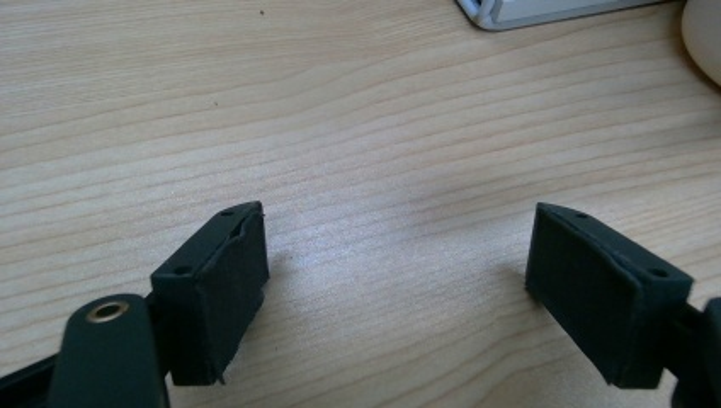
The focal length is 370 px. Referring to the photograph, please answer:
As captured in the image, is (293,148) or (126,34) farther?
(126,34)

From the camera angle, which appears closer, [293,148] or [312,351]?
[312,351]

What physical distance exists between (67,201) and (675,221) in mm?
190

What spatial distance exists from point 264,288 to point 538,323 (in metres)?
0.075

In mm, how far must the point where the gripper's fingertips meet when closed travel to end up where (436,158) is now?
30

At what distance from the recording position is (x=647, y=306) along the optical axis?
0.200 ft

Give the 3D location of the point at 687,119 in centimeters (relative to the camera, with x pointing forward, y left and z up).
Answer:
(13.3, -11.8, 3.1)

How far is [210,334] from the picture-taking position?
64 mm

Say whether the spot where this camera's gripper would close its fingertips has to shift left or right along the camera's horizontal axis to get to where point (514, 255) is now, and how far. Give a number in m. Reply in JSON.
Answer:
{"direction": "right", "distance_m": 0.035}

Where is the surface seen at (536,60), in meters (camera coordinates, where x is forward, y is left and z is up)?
(0.148, -0.071, 0.058)

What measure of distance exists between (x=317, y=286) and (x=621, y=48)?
0.156 meters

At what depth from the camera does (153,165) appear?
0.123 metres

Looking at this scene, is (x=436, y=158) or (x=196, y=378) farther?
(x=436, y=158)

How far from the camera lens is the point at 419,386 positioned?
91 millimetres

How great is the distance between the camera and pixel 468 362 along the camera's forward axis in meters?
0.093

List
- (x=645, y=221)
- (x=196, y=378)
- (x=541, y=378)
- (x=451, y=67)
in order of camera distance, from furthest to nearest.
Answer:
1. (x=451, y=67)
2. (x=645, y=221)
3. (x=541, y=378)
4. (x=196, y=378)

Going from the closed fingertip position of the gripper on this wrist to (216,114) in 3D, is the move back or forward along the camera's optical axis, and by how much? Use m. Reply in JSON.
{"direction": "forward", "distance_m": 0.020}

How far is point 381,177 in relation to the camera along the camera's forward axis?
4.74 inches

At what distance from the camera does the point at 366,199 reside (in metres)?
0.116

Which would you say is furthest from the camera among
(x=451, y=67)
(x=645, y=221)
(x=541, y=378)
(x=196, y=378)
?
(x=451, y=67)

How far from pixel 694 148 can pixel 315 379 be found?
146 mm

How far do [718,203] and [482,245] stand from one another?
7.8 centimetres

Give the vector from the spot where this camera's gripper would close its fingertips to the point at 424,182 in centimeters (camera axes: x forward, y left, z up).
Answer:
(0.6, -1.1, 1.4)

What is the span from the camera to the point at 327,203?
116mm

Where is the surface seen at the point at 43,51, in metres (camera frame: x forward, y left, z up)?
(0.150, 0.129, 0.062)

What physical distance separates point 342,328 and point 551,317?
0.185 feet

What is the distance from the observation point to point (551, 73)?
144mm
